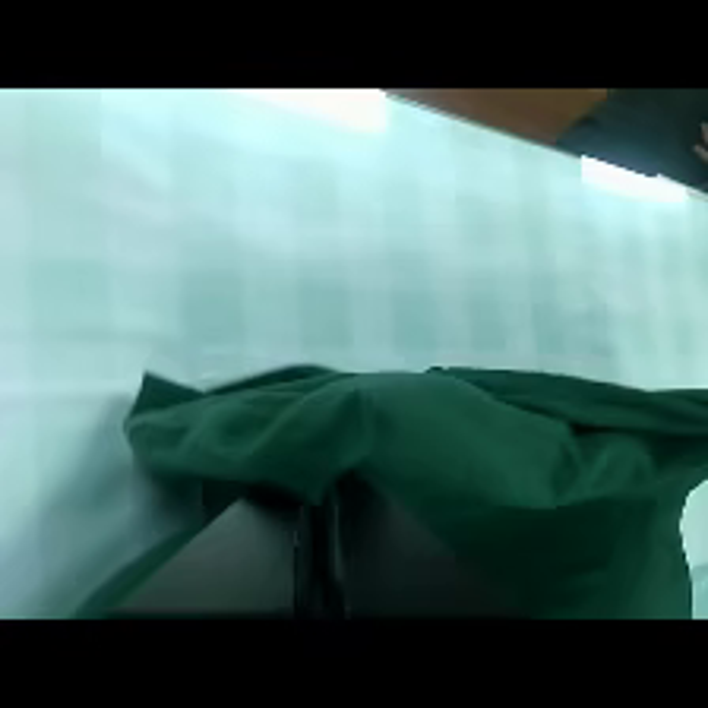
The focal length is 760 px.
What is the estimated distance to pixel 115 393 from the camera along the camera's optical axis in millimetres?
364

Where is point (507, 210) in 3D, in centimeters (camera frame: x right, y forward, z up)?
(13.6, 58.3, 12.0)

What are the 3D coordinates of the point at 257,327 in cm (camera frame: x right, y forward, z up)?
(-4.0, 42.3, 2.2)

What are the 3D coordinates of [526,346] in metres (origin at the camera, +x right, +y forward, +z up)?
(0.147, 0.571, 0.015)

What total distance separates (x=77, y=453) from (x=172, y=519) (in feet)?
0.188

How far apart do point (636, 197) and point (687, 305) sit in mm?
119

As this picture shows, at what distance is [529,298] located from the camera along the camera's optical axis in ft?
1.912

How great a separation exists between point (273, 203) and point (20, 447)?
7.85 inches

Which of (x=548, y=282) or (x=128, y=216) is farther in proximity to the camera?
(x=548, y=282)

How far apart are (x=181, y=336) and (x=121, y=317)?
0.033 metres

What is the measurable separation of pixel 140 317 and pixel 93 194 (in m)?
0.065

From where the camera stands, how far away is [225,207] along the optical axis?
42.2 centimetres

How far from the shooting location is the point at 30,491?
33.1cm

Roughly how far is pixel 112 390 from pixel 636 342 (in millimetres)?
487

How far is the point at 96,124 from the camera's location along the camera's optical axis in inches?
15.04

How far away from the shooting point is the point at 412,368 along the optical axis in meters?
0.493

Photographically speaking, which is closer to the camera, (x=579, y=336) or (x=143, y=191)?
(x=143, y=191)

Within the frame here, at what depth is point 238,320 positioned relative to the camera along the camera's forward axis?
416mm

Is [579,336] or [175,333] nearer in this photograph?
[175,333]

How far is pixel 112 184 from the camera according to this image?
1.251 ft

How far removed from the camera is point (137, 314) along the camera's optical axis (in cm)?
37.9
